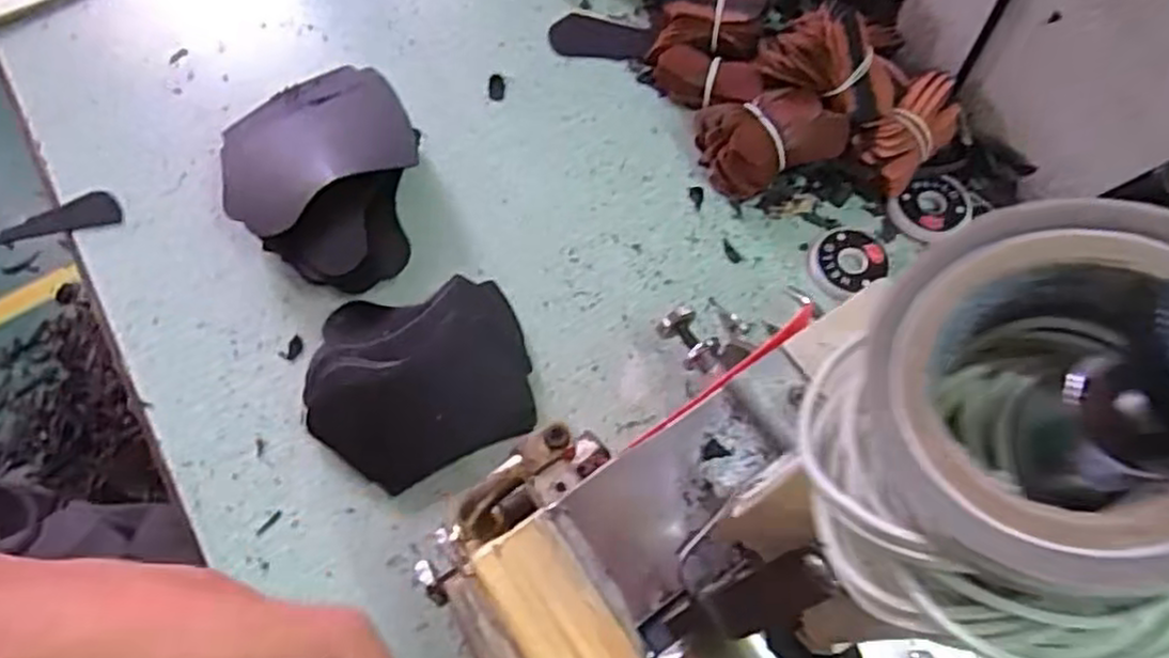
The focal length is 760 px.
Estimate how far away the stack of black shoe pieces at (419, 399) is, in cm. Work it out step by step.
Edge pixels: (306, 429), (520, 328)
Actual size ≈ 14.0 cm
Size in pixels = √((520 − 306)² + (429 − 328)²) = 237 px
Distance = focal length × actual size / size in pixels = 760 × 14.0 / 237 = 44.9 cm
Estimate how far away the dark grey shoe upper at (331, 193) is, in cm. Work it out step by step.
Edge pixels: (346, 65), (346, 293)
Actual size ≈ 14.6 cm
Size in pixels = 293 − 65 = 228 px
Distance = focal length × actual size / size in pixels = 760 × 14.6 / 228 = 48.7 cm
